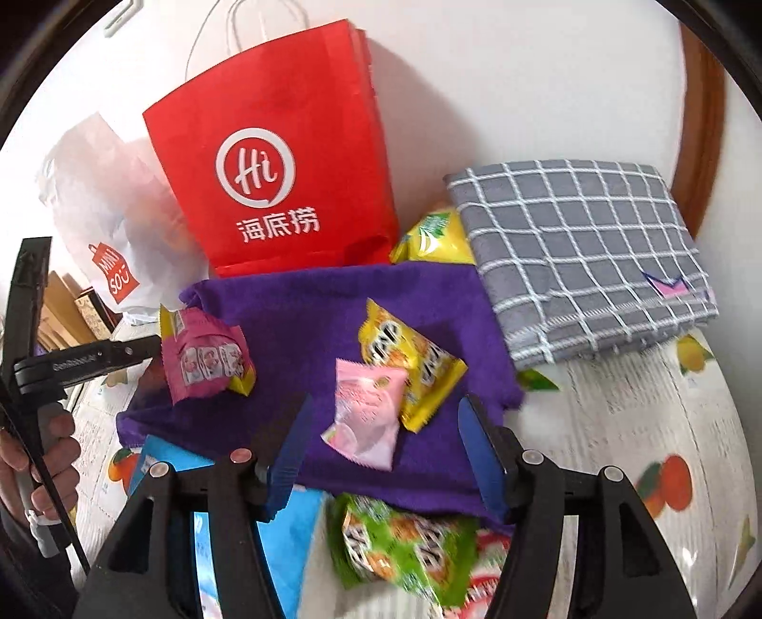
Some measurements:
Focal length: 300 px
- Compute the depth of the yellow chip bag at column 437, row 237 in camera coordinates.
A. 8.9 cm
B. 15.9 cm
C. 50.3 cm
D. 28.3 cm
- D
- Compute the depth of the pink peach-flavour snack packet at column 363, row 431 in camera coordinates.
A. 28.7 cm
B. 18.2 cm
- B
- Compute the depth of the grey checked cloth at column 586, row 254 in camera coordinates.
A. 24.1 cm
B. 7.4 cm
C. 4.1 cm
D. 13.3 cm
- A
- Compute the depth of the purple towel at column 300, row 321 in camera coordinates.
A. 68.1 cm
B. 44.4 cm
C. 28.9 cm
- C
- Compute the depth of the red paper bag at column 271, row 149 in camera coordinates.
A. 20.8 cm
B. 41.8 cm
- A
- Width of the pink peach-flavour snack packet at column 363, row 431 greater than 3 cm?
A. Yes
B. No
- A
